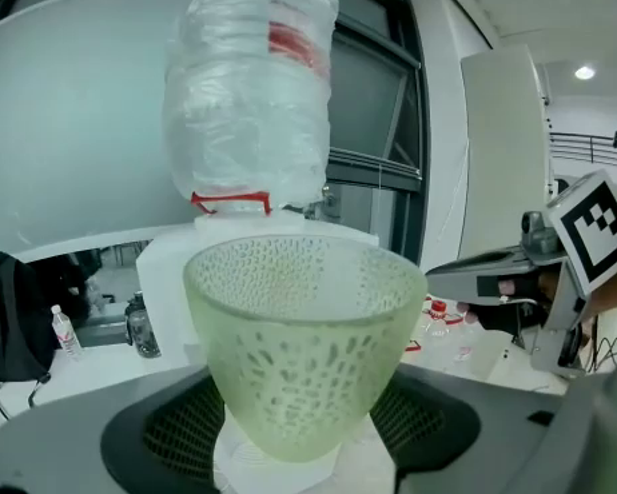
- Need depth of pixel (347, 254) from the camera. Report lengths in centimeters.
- Estimated at 9.8 centimeters.
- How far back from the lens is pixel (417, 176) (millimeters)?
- About 1171 millimeters.
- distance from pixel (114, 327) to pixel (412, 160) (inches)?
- Straight line: 71.6 inches.
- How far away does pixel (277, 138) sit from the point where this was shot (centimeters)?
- Pixel (277, 138) sits about 20.3 centimeters away.
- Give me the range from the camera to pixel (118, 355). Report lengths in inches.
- Pixel (118, 355) sits about 19.4 inches away.
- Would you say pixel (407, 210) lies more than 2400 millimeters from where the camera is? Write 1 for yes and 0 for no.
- 0
